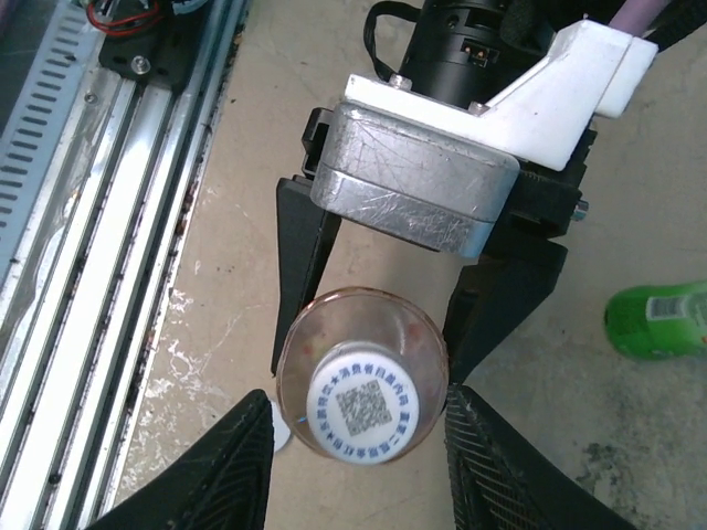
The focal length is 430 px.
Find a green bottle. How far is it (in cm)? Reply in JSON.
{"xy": [654, 322], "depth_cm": 35.7}
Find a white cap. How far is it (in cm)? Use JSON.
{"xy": [361, 398], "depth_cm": 11.2}
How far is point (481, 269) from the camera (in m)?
0.178
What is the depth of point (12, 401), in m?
0.303
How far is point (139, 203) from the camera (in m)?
0.351
